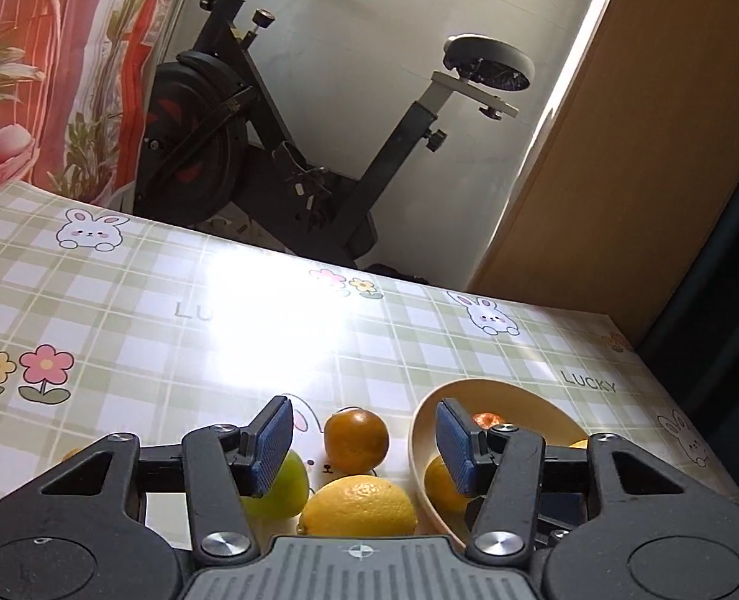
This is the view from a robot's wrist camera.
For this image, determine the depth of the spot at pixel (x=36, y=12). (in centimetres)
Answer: 41.3
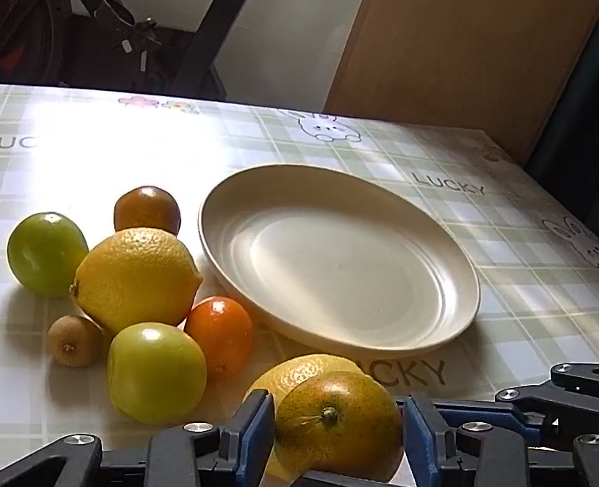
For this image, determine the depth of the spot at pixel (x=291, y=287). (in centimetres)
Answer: 34.1
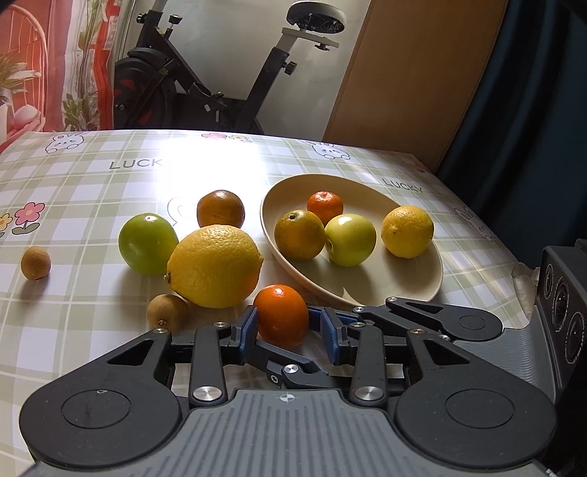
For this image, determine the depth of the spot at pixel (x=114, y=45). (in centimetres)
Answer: 69.0
